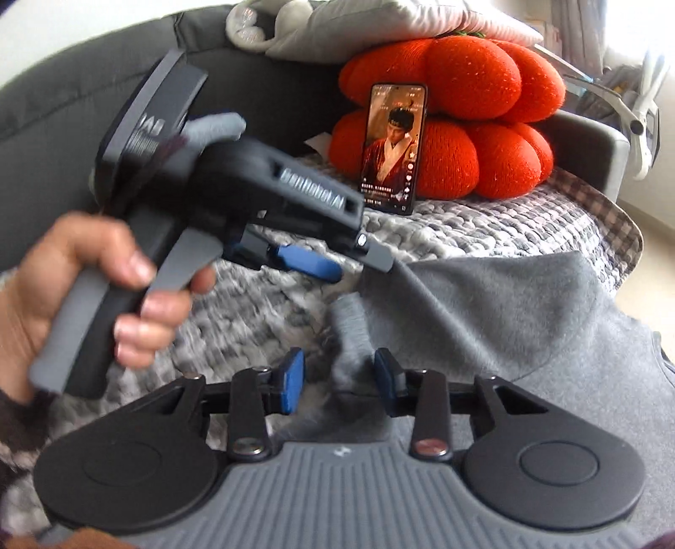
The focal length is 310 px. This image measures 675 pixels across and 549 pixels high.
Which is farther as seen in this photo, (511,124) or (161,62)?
(511,124)

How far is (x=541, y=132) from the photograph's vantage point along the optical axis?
1.444 ft

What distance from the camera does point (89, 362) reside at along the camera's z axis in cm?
11.2

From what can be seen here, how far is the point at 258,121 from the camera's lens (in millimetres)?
533

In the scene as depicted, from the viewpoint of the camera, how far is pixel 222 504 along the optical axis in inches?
1.58

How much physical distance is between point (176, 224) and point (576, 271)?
9.54 inches

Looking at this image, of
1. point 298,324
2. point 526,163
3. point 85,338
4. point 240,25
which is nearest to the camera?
point 85,338

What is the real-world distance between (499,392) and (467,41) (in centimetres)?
40.0

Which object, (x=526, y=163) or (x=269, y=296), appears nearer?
(x=269, y=296)

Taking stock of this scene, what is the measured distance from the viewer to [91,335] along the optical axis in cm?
11.2

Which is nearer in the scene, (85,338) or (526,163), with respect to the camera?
(85,338)

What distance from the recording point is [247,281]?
0.895 feet

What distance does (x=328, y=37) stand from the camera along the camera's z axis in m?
0.38

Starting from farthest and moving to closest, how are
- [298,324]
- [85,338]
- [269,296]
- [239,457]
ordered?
[269,296] > [298,324] > [85,338] > [239,457]

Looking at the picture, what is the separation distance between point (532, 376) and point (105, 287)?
20.6 cm

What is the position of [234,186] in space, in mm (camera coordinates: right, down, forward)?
(-47, -43, 132)

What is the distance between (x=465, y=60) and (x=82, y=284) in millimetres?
404

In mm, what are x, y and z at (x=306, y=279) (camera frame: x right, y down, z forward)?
(-29, -1, 265)

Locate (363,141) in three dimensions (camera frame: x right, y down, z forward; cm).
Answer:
(3.1, -18.6, 39.3)

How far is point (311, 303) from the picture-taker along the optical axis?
0.24 m

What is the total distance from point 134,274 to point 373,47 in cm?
43.1

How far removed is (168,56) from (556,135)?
1.921ft

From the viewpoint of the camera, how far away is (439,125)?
348mm
